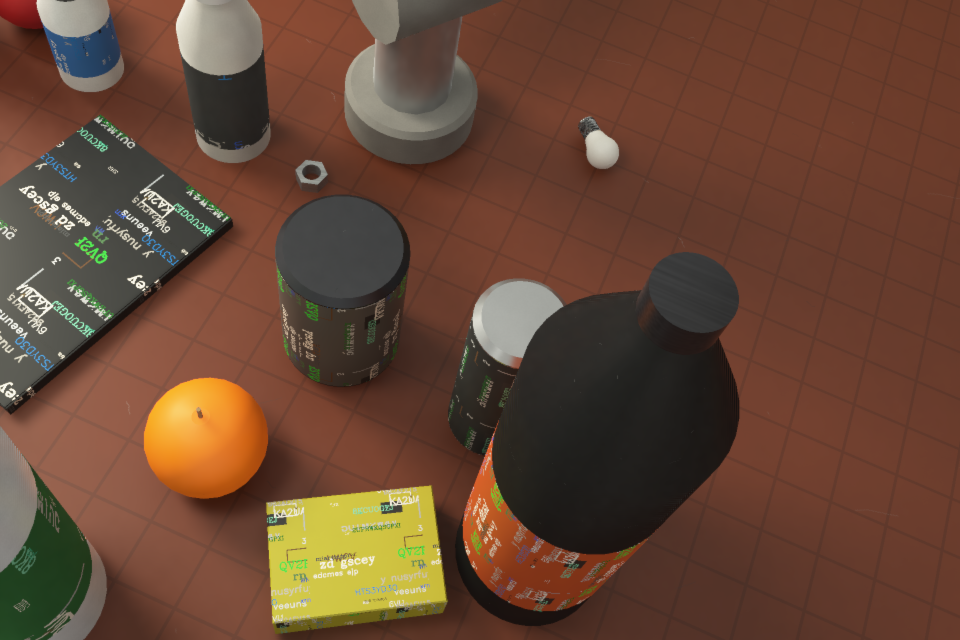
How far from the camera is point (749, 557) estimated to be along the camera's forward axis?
0.61 metres

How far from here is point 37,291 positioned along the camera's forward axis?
2.040ft

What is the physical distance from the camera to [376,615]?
55.0cm

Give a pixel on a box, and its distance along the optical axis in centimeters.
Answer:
(354, 559), 54.9 centimeters

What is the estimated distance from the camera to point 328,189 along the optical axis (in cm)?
69.7

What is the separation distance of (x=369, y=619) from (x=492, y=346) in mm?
175

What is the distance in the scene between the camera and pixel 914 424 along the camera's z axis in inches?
26.36

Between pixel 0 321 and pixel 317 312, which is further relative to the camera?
pixel 0 321

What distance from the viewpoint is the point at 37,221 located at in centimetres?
64.5

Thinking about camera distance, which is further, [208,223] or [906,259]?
[906,259]

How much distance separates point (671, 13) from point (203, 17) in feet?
1.32

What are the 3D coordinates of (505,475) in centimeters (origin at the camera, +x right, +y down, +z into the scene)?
(1.1, 6.7, 43.1)

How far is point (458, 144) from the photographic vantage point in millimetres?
719

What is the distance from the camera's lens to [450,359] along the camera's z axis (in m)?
0.65

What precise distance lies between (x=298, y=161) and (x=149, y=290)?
142 millimetres

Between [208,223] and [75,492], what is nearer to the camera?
[75,492]

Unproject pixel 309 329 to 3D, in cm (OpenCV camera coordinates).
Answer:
(-9.6, 0.5, 56.5)

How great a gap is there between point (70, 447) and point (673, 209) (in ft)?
1.43

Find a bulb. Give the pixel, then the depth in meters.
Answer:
(598, 144), 0.719 meters
